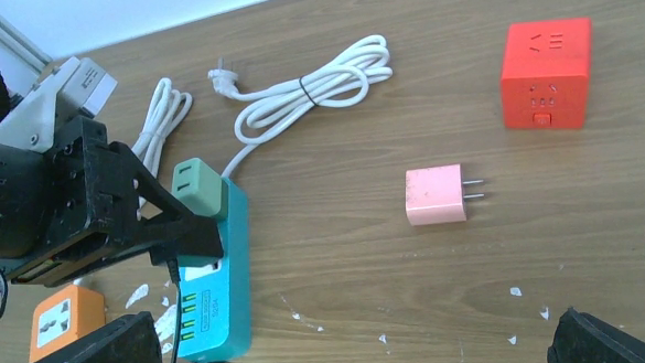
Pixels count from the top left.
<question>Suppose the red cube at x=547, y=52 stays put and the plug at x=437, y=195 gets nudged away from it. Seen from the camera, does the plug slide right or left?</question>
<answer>left</answer>
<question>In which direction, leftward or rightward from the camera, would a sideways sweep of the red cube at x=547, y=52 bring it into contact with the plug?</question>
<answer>leftward</answer>
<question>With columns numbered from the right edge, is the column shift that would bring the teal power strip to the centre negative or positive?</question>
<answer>negative</answer>
